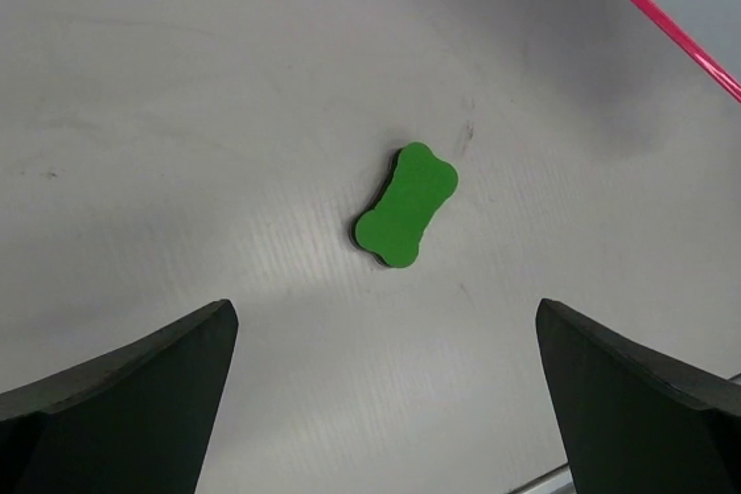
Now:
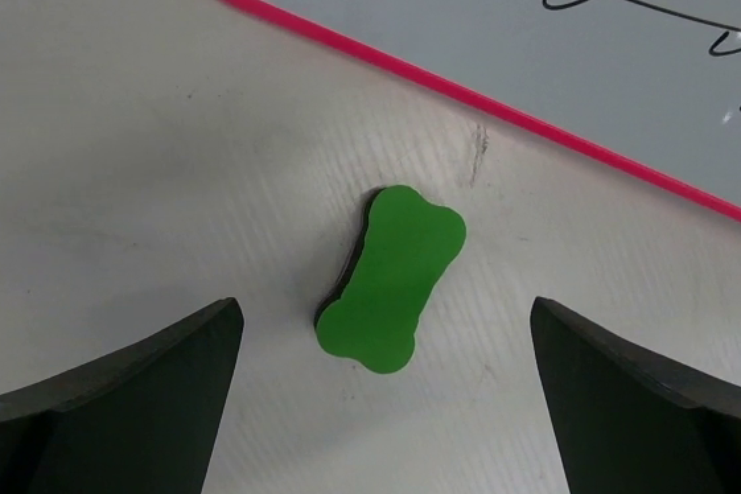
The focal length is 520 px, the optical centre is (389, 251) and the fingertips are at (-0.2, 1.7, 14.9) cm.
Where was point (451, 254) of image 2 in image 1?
[447, 193]
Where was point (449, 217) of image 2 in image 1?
[448, 169]
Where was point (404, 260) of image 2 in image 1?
[417, 192]
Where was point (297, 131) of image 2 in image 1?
[354, 102]
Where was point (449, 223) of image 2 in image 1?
[448, 173]
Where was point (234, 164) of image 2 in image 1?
[310, 116]
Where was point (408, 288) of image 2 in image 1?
[417, 211]
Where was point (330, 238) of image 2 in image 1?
[367, 176]
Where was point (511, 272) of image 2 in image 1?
[482, 222]
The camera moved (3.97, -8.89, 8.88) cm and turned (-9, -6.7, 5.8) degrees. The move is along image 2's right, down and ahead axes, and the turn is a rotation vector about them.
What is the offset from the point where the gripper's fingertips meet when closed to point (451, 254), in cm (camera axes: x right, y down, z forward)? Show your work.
Match in image 1: (447, 193)
Lens distortion: small
Corrected for the turn = (447, 193) rotated by (9, 6.7, -5.8) degrees = (502, 97)
Parallax in y = 97 − 254 = -157 px
Pixels from centre = 97 − 251 = -154 px
Depth = (focal length × move down − pixels from centre × move ahead) / parallax = (520 × (-8.89) − (-154) × 8.88) / (-157) = (-4622.8 − (-1367.52)) / (-157) = -3255.28 / (-157) = 20.7 cm
Right of the camera = (x − centre x) × depth / focal length = (451 − 389) × 20.7 / 520 = 2.5 cm
Down from the camera = (y − centre y) × depth / focal length = (254 − 251) × 20.7 / 520 = 0.1 cm
From the fingertips = (right, down, depth) − fingertips = (2.5, 0.1, 20.7) − (-0.2, 1.7, 14.9) = (2.7, -1.6, 5.8) cm
Is that point where the fingertips would close? no
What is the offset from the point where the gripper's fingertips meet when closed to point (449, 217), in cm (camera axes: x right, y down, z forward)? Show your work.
Match in image 1: (448, 169)
Lens distortion: small
Corrected for the turn = (448, 169) rotated by (9, 6.7, -5.8) degrees = (501, 71)
Parallax in y = 71 − 217 = -146 px
Pixels from centre = 71 − 251 = -180 px
Depth = (focal length × move down − pixels from centre × move ahead) / parallax = (520 × (-8.89) − (-180) × 8.88) / (-146) = (-4622.8 − (-1598.4)) / (-146) = -3024.4 / (-146) = 20.7 cm
Right of the camera = (x − centre x) × depth / focal length = (449 − 389) × 20.7 / 520 = 2.4 cm
Down from the camera = (y − centre y) × depth / focal length = (217 − 251) × 20.7 / 520 = -1.4 cm
From the fingertips = (right, down, depth) − fingertips = (2.4, -1.4, 20.7) − (-0.2, 1.7, 14.9) = (2.6, -3.1, 5.8) cm
Is that point where the fingertips would close? no
